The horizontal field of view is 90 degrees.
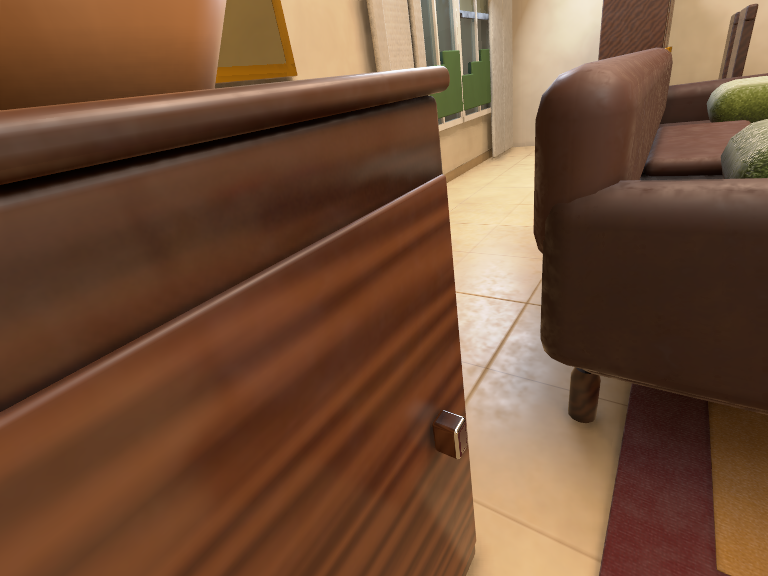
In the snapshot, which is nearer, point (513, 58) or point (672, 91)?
point (672, 91)

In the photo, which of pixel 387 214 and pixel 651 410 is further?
pixel 651 410

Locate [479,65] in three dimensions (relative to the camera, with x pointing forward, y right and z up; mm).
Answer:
(3764, 940, 2189)

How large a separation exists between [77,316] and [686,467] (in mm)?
1135

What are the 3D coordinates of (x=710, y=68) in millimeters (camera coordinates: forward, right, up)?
(3604, 3076, 2068)

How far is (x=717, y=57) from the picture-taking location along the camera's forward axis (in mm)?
3546

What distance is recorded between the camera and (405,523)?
459mm

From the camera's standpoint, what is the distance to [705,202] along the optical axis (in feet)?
1.993

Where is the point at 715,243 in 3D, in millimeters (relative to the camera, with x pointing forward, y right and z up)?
(608, 527, 71)

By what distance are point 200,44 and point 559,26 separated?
16.514 ft

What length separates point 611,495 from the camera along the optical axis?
0.843 meters

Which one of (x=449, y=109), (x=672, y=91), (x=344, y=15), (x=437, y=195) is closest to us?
(x=437, y=195)

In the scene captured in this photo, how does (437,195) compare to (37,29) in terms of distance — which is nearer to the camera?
(37,29)

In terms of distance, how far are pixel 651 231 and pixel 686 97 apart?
6.829ft

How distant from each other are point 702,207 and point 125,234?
0.766 m

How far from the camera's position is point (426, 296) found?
0.422 m

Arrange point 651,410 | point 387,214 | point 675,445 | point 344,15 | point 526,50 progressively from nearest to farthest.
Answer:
point 387,214, point 675,445, point 651,410, point 344,15, point 526,50

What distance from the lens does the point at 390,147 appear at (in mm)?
350

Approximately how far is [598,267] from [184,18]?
0.728 meters

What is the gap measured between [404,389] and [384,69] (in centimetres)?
262.6

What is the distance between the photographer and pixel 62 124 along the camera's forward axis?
6.03 inches

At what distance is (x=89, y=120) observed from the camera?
160 mm

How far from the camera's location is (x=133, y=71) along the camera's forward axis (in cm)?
25.5
